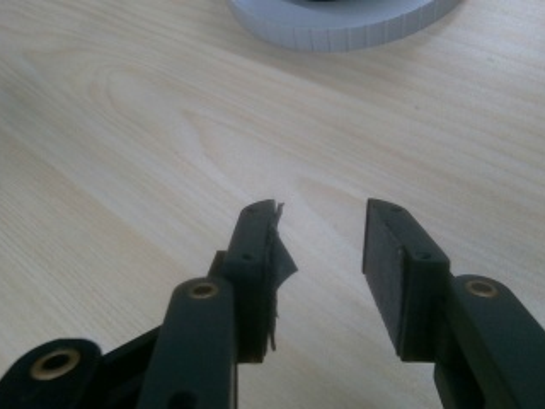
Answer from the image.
point (x=131, y=74) distance from lens (meters): 0.24
measured distance point (x=172, y=138) to point (x=344, y=181) (meters): 0.10
depth margin point (x=172, y=138) over point (x=344, y=181) (meters): 0.03
closer to viewer point (x=240, y=201) vs point (x=532, y=239): point (x=532, y=239)
